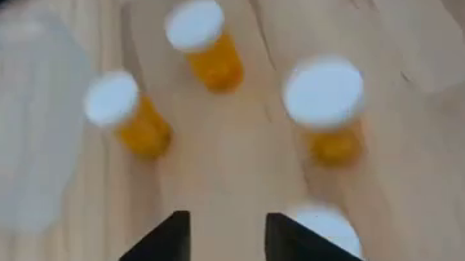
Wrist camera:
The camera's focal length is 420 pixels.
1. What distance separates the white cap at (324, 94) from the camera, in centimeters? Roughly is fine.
24
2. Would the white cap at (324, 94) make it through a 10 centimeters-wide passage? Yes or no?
yes
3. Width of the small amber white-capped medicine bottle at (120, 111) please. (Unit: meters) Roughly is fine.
0.04
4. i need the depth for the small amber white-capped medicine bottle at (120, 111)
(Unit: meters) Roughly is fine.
0.30
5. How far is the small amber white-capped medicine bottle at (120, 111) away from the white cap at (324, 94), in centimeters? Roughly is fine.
14
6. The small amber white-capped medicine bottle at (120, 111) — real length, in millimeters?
78
